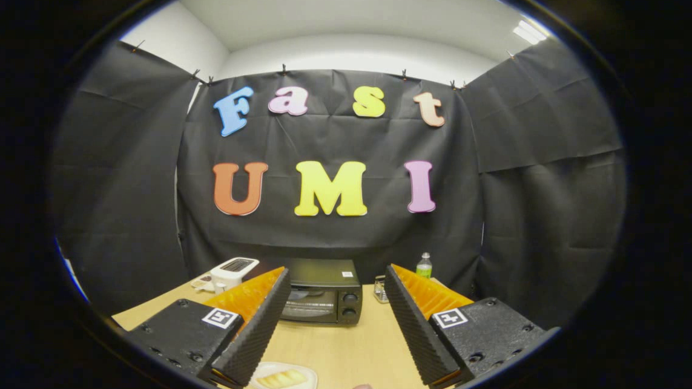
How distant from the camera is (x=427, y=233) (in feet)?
3.06

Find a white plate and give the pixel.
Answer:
[284, 380]

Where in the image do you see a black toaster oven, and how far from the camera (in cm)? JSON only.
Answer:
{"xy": [322, 290], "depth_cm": 43.6}

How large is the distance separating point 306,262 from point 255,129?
882 millimetres

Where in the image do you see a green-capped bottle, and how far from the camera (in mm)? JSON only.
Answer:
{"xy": [424, 266], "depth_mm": 612}

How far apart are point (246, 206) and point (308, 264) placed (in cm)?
51.7

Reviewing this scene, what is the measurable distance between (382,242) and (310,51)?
5.399 feet

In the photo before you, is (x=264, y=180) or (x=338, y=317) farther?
(x=264, y=180)

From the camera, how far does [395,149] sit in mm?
1012

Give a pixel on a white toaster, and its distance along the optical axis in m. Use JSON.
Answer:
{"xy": [234, 270], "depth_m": 0.547}

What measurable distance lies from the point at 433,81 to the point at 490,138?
0.64 meters

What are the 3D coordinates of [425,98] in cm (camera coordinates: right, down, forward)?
(51.2, -70.8, 105.8)

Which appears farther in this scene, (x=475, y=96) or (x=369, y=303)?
(x=475, y=96)

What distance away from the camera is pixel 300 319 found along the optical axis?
45.5 cm

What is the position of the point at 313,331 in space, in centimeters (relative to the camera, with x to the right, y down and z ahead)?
(-9.0, 45.1, 42.9)

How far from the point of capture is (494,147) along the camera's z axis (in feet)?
2.68

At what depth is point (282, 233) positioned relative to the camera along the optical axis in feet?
2.92

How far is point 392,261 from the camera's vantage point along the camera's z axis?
904mm

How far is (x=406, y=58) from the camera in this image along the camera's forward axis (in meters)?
1.16

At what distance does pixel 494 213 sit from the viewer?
817 mm

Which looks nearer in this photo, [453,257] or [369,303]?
[369,303]

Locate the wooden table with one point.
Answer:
(346,346)
